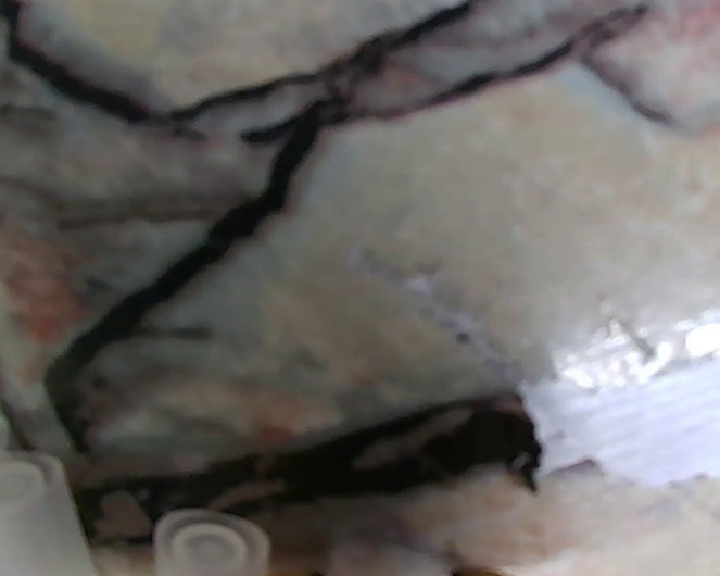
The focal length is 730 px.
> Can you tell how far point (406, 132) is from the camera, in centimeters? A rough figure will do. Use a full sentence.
Point (406, 132) sits 8 centimeters from the camera.
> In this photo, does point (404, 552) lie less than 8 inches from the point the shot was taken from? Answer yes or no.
Yes
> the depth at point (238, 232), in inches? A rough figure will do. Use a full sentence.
Looking through the camera, point (238, 232) is about 3 inches away.
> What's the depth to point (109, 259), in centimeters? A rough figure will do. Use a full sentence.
The distance between the lens and point (109, 259) is 8 centimeters.
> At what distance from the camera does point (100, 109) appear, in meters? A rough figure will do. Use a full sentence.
In camera coordinates, point (100, 109) has a depth of 0.08 meters.
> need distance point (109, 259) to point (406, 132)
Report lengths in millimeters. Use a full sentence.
From point (109, 259) to point (406, 132) it is 38 millimeters.
